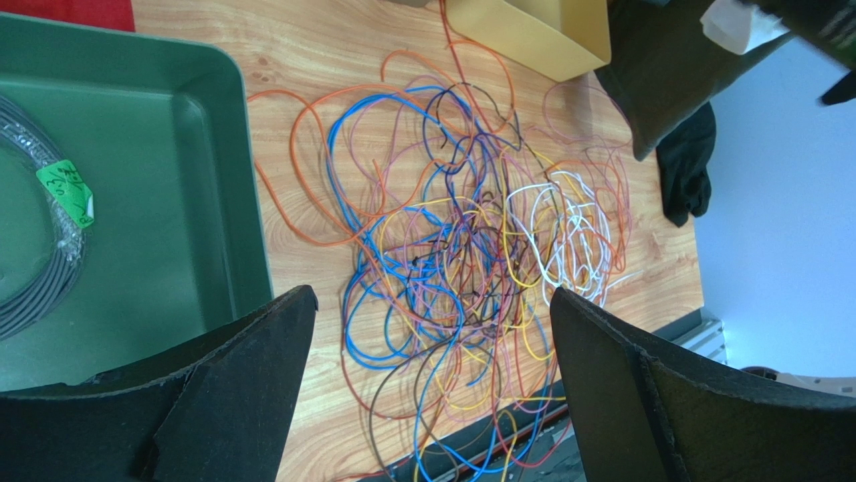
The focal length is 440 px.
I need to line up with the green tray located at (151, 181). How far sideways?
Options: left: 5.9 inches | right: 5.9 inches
left: 5.9 inches
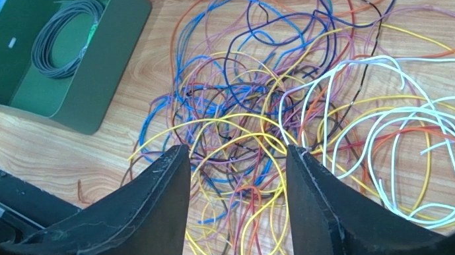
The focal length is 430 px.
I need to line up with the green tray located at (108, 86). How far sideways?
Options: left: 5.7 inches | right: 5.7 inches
left: 5.7 inches
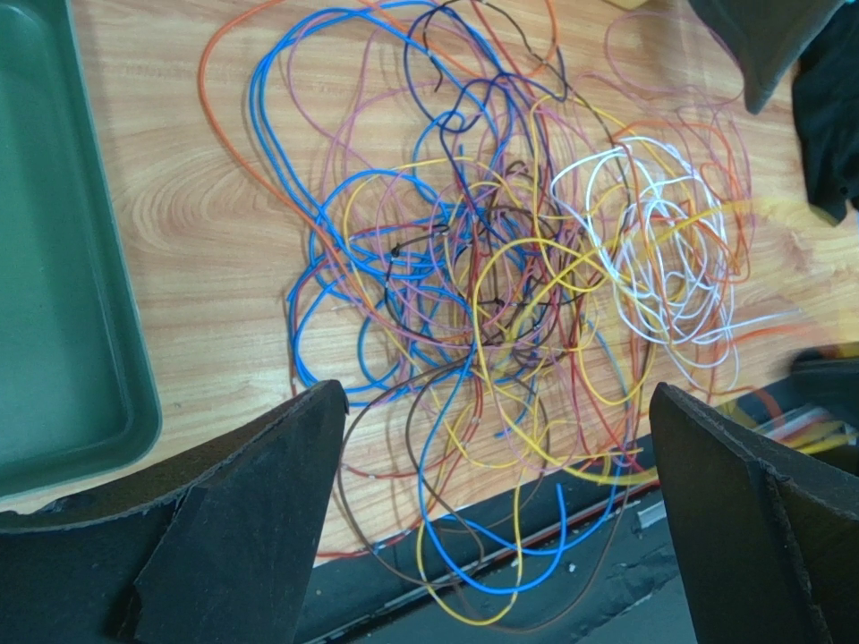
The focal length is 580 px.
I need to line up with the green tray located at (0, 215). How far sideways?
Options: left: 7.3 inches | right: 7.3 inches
left: 7.3 inches
